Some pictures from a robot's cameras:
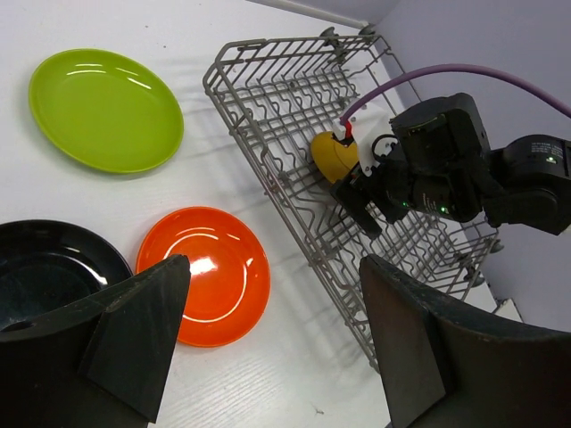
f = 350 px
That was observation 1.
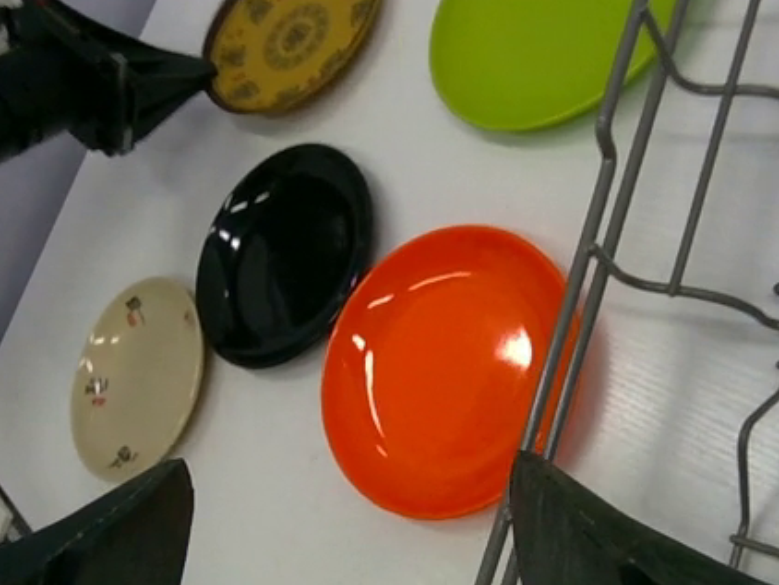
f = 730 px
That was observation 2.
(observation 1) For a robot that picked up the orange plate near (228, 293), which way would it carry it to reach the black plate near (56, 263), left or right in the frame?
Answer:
Left.
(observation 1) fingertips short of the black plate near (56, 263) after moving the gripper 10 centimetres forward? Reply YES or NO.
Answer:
NO.
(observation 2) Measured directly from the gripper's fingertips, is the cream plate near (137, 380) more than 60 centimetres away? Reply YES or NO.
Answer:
NO.
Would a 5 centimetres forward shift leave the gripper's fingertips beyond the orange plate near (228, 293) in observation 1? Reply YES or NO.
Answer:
NO.
